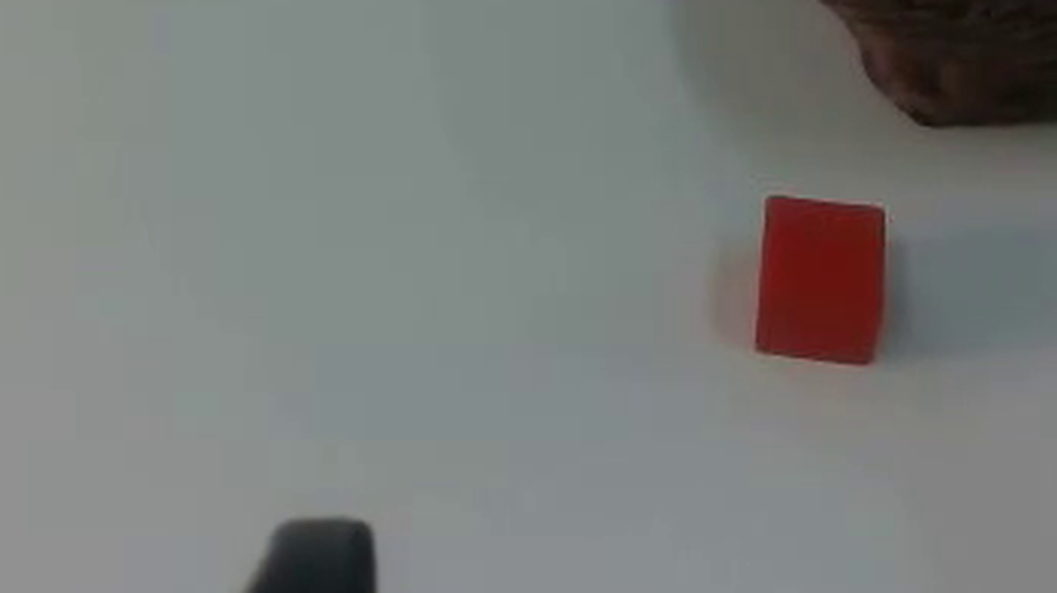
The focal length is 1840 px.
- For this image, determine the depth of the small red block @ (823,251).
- 44.6 cm
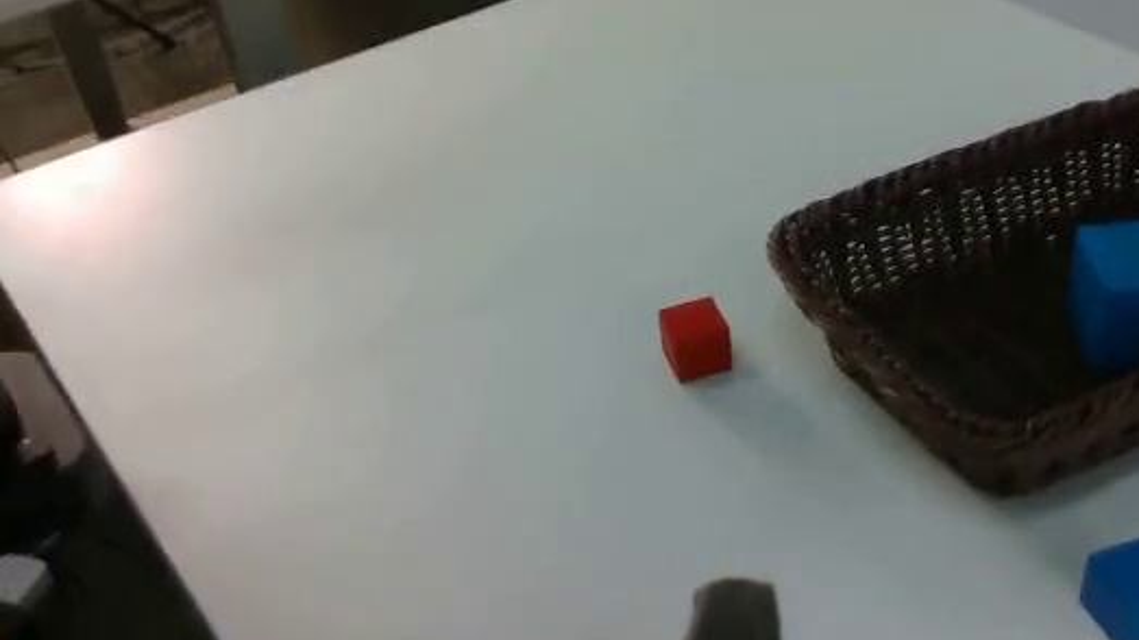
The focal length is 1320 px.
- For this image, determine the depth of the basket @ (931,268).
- 70.3 cm
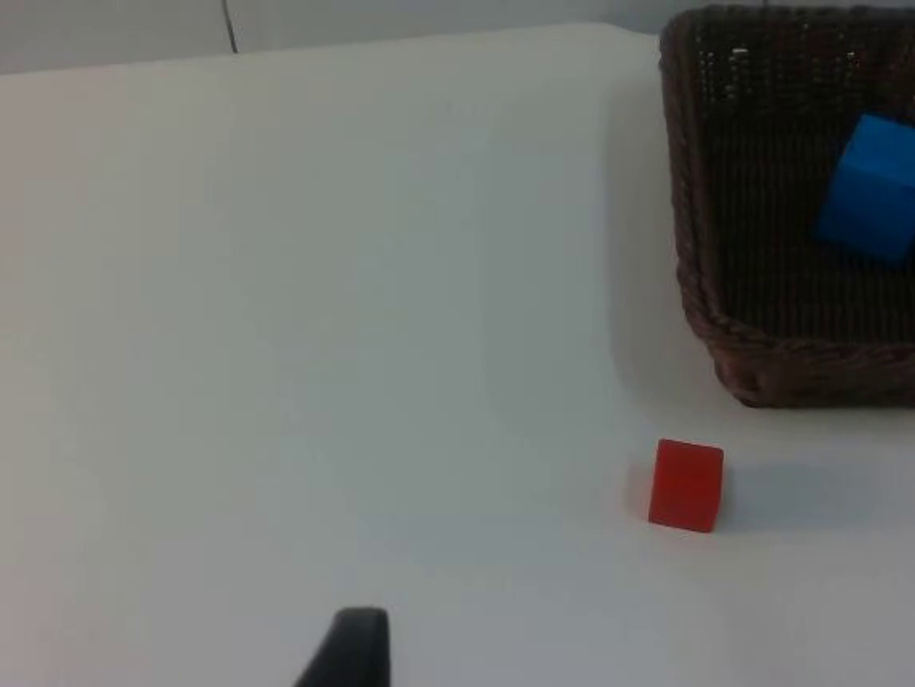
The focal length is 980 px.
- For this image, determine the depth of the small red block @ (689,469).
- 44.3 cm
